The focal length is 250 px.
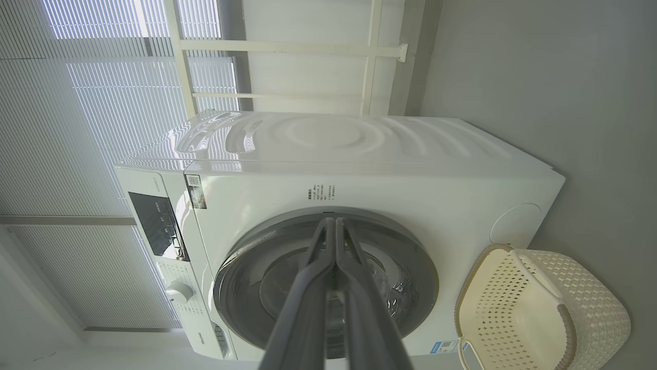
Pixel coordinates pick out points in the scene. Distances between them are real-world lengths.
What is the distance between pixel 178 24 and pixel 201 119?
723 millimetres

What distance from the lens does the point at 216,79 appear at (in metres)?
1.232

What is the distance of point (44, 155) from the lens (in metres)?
1.451

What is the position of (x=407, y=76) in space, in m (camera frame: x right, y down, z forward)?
(0.362, -0.586, 1.126)

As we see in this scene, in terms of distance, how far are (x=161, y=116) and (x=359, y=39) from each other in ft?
3.722

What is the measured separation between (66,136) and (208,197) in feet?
5.487

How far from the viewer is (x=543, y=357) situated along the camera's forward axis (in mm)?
514

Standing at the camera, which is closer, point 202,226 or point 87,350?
point 202,226

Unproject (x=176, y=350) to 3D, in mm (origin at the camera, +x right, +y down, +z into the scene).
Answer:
(-1254, 1205, 2054)

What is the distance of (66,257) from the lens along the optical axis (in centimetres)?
180.8

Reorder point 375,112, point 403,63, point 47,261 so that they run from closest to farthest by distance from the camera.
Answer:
1. point 403,63
2. point 375,112
3. point 47,261

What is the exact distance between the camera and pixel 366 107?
4.246ft

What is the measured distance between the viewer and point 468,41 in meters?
0.805

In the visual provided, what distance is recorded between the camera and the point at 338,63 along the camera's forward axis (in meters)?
1.211

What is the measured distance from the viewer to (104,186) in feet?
5.144

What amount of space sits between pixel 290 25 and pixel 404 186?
1.084m

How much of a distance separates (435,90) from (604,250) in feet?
2.756

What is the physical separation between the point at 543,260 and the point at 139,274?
238.2 cm

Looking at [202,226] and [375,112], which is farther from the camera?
[375,112]

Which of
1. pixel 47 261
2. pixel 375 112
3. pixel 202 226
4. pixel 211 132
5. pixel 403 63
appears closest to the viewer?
pixel 202 226

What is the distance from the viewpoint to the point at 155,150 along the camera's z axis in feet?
1.585

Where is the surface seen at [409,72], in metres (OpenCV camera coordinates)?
(0.366, -0.593, 1.107)

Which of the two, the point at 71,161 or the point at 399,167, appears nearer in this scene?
the point at 399,167
